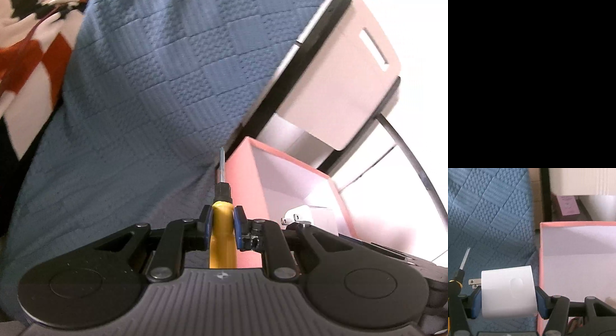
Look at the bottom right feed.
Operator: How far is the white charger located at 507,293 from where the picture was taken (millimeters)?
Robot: 120 mm
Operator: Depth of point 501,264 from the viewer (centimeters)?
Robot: 48.9 cm
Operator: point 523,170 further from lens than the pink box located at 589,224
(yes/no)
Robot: no
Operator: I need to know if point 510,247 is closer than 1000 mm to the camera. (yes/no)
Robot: yes
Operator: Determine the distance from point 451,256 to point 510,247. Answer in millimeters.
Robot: 199 mm
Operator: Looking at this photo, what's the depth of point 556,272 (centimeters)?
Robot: 39.8 cm
